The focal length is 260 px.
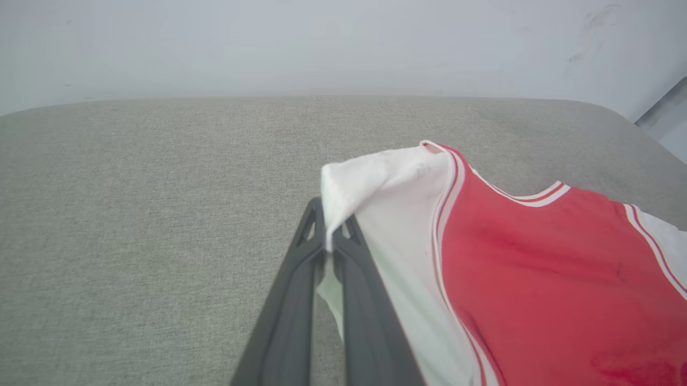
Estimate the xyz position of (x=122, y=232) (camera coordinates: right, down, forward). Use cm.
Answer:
(-18.2, 4.1, 21.3)

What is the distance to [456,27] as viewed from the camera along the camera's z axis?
0.516 m

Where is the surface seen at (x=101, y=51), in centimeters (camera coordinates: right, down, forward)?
(-41.4, -23.0, 43.3)

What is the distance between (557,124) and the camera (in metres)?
0.415

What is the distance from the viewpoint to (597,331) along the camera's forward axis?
192mm

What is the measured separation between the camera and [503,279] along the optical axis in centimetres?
21.7

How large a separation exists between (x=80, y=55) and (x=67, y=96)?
104 mm

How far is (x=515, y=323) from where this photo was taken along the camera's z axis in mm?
195

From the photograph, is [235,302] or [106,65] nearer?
[235,302]

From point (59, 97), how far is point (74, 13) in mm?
182

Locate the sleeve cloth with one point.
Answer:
[376, 182]

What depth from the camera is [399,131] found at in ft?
1.122

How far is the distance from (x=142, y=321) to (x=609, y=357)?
1.109 ft

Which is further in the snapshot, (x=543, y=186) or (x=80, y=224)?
(x=543, y=186)

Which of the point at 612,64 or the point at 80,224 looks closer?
the point at 80,224

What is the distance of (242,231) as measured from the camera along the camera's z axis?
0.736ft

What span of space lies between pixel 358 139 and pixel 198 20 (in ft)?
1.166

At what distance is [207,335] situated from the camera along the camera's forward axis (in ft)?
0.570
